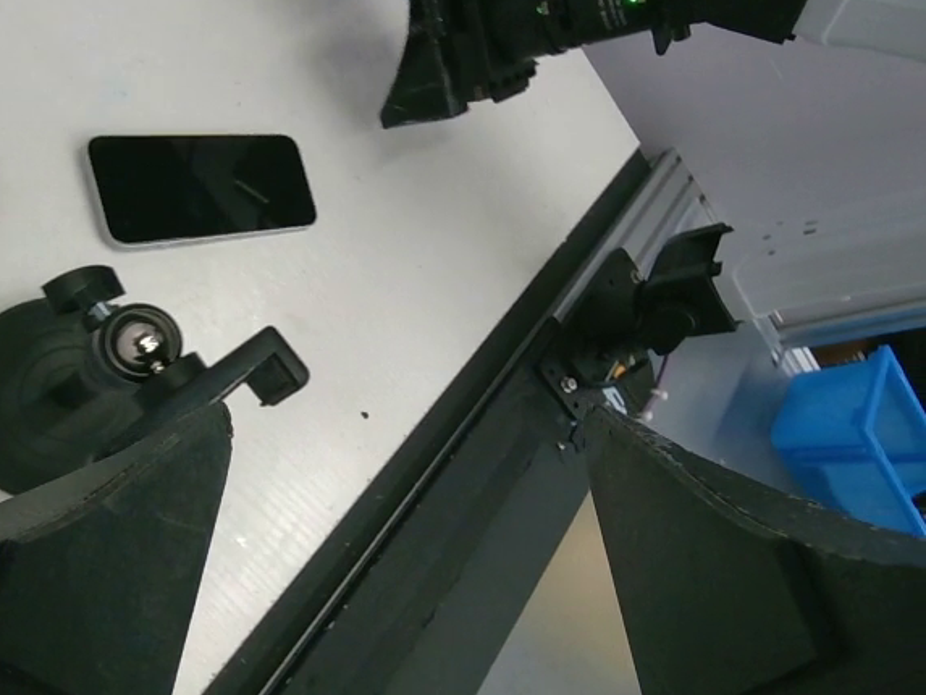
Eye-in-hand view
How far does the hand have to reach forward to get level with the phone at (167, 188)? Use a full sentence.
The phone at (167, 188) lies ahead of the gripper tips, along the gripper axis, by 24.5 cm.
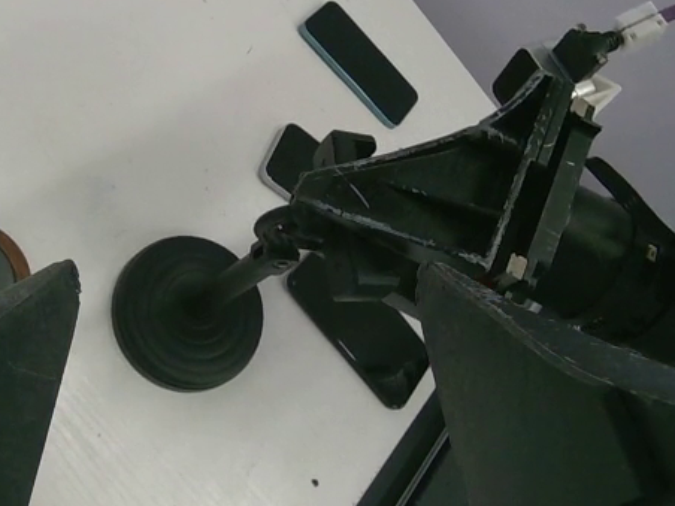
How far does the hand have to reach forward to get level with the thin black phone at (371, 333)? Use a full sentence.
The thin black phone at (371, 333) lies ahead of the gripper tips, along the gripper axis, by 15.0 cm.
